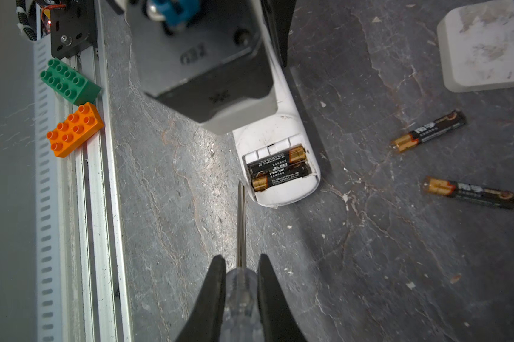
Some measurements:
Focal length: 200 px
Input: How wide should I open the fingers to get around the orange brick at column 72, row 132? (Unit: cm) Just the number.
Output: 3.3
Input: How far apart are the white block at column 470, row 46 and the orange brick at column 72, row 132 in real space, point to point? (Unit: cm) Just the number.
Output: 36.8
Input: Report the longest visible dimension of the orange brick at column 72, row 132. (Unit: cm) Just the number.
Output: 6.5
Input: Which of these is closer to the viewer: the white block at column 470, row 46 or the orange brick at column 72, row 132?
Output: white block
Input: Camera distance of the green brick at column 70, row 84? (Unit: cm) Just the number.
Output: 23.7
Input: The green brick at column 70, row 84 length? (Unit: cm) Just the number.
Output: 7.0
